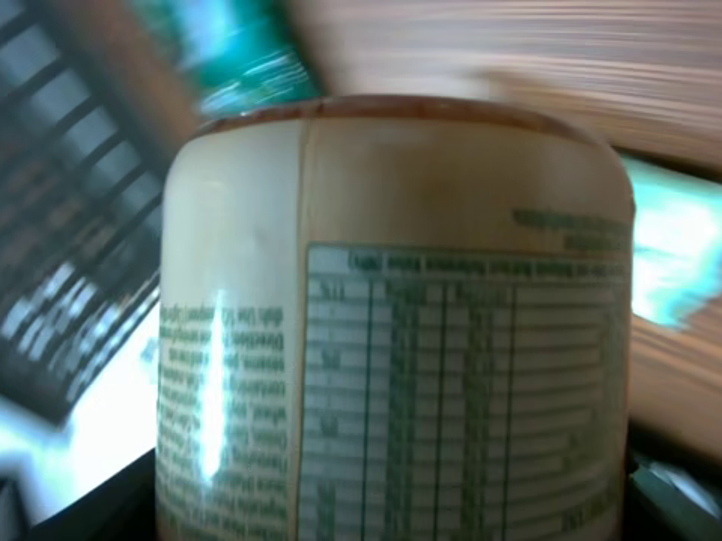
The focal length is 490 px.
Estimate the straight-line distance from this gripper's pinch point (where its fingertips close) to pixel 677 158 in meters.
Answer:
0.156

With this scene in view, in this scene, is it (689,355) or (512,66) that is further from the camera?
(689,355)

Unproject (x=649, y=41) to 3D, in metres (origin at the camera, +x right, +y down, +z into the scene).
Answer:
(0.093, -0.074, 0.151)

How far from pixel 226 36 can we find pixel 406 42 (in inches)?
4.32

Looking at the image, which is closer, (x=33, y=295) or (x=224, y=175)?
(x=224, y=175)

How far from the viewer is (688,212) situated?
16.2 centimetres

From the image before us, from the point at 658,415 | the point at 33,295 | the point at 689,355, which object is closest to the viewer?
the point at 689,355

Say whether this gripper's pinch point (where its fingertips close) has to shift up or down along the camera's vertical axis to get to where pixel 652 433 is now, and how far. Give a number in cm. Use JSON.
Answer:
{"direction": "down", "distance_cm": 8.0}

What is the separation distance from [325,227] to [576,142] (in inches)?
1.36

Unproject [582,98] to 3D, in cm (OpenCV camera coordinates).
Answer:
(8.4, -6.6, 18.0)

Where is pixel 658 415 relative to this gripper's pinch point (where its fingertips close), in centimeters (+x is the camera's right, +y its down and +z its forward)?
(18.9, 6.0, 21.2)

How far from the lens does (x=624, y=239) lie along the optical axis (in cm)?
6.7

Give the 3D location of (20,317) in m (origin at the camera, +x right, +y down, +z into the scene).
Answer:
(-0.294, 0.041, 0.436)

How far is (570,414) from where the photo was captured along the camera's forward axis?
0.197 ft

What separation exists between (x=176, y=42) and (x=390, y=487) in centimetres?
33.2

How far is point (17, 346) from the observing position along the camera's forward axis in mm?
438

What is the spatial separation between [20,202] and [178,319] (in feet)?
1.438

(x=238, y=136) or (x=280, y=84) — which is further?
(x=280, y=84)

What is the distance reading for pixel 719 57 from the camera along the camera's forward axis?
14.1cm

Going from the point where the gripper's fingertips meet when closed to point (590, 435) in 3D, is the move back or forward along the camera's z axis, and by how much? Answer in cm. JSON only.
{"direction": "back", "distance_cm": 3.3}

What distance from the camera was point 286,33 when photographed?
0.253 meters

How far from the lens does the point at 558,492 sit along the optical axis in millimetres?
59

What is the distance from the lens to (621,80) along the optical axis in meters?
0.165

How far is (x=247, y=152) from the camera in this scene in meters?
0.060

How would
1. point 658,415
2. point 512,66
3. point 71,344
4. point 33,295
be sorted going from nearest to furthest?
point 512,66
point 658,415
point 33,295
point 71,344

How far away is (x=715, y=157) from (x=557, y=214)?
0.149 metres

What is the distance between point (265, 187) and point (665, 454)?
38.9cm
